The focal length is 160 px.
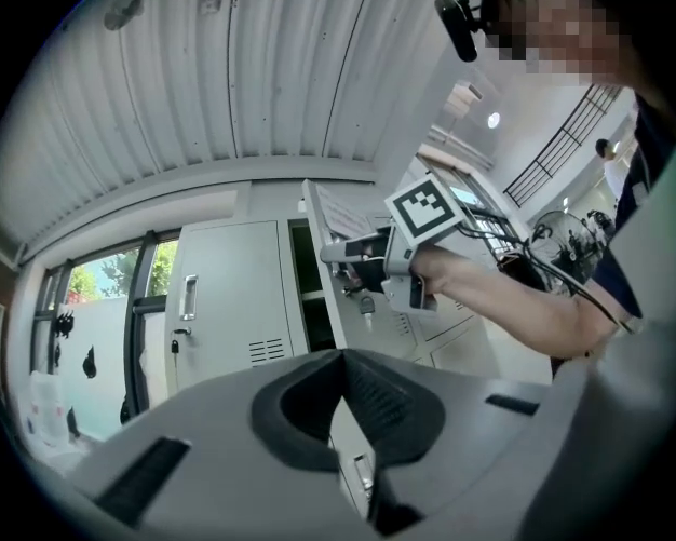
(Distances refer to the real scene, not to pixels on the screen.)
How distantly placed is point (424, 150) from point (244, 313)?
13.226ft

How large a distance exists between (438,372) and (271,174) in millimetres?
1421

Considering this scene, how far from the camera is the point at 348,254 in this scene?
0.213 meters

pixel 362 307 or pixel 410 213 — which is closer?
pixel 410 213

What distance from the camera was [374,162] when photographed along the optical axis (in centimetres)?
136.4

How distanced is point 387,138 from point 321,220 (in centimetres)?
140.7

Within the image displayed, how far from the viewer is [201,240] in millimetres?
354

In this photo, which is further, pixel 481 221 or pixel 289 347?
pixel 481 221

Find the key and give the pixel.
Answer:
[367,308]

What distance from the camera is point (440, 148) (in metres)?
2.615

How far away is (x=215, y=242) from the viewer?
0.361 metres

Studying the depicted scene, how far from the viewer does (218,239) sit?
0.367m

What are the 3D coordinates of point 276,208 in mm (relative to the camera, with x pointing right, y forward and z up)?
(-420, 1045, 425)

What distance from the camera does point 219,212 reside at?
1118 mm

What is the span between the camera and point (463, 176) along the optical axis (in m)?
3.068

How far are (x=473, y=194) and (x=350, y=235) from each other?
13.238 feet

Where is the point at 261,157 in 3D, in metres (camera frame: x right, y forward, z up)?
(-0.615, 1.094, 0.919)

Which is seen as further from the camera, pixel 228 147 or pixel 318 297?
pixel 228 147
